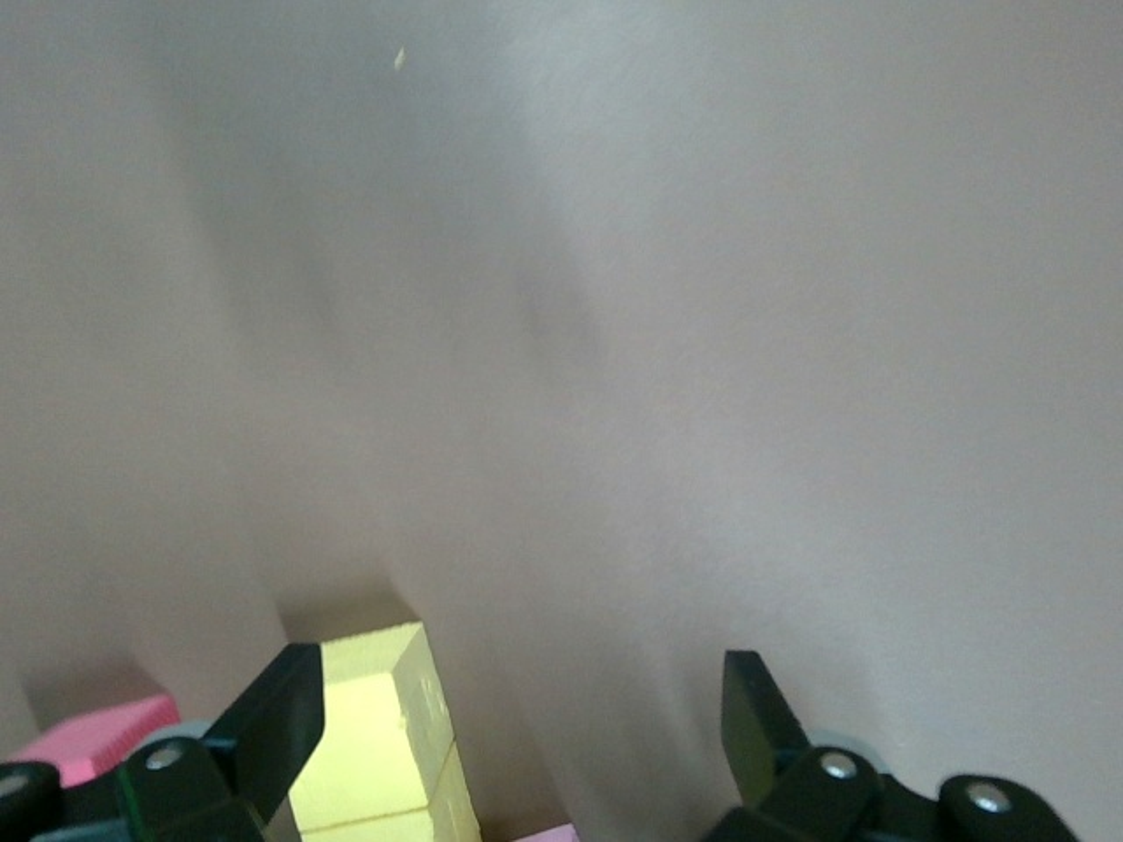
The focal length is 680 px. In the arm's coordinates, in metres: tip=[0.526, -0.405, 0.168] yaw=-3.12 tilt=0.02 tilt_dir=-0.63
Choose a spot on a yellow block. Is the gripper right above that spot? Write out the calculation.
Yellow block: pixel (439, 816)
Where the gripper would land: (553, 529)
Error right in the image ≈ -0.052 m
Error up in the image ≈ -0.120 m
Image right, in the arm's axes = (cos(yaw), sin(yaw)) = (cos(-3.12), sin(-3.12)) = (-1.000, -0.022)
Image up, in the arm's axes = (-sin(yaw), cos(yaw)) = (0.022, -1.000)
Move = error right × image right + error up × image up = -0.052 × (-1.000, -0.022) + (-0.120) × (0.022, -1.000) = (0.049, 0.121) m
New position = tip + move = (0.526, -0.405) + (0.049, 0.121) = (0.575, -0.284) m
Length of the move = √(0.049² + 0.121²) = 0.131 m
Lined up (within 0.02 m)? 0.131 ≥ 0.02, so no
